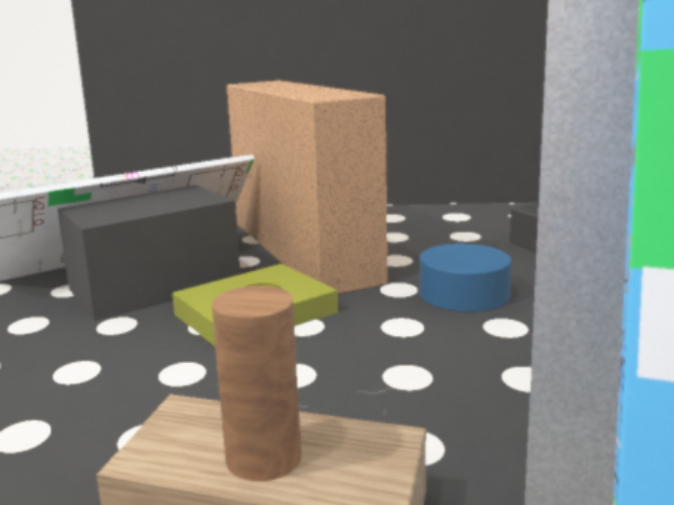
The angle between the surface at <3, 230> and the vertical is 41°.
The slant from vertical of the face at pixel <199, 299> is 89°.
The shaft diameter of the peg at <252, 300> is 2.2 cm.
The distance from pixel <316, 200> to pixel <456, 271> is 7.8 cm.
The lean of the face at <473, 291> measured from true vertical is 0°.
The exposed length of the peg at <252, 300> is 4.8 cm.
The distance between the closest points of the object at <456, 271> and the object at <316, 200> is 1.9 cm.
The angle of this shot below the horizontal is 19°.
